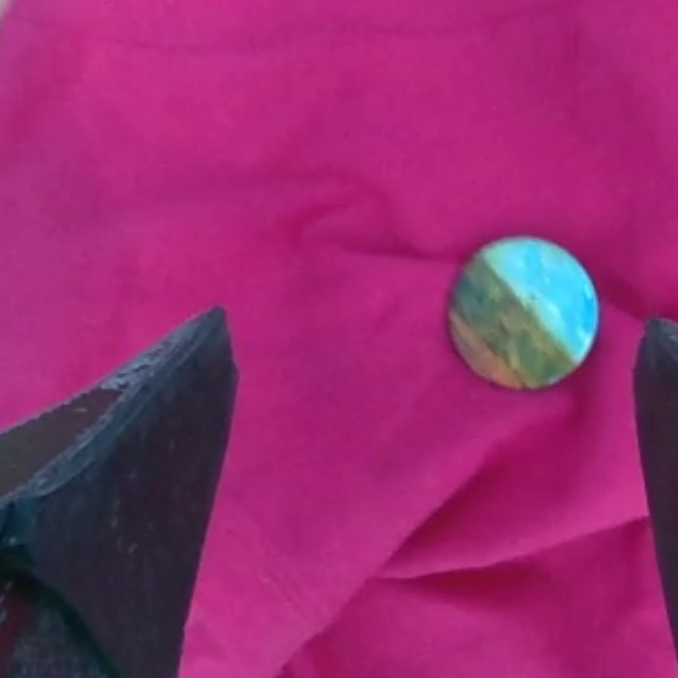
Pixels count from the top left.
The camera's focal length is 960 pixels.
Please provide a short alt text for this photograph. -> A round blue, green and brown object rests on wrinkled magenta fabric between two dark gripper jaws.
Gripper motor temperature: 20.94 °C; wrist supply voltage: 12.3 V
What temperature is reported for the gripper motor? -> The gripper motor temperature is reported as 20.94 °C.
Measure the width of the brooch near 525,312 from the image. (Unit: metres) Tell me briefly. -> Somewhere near 0.043 m.
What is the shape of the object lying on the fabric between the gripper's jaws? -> Round, like a disc
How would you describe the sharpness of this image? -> Slightly soft and blurry
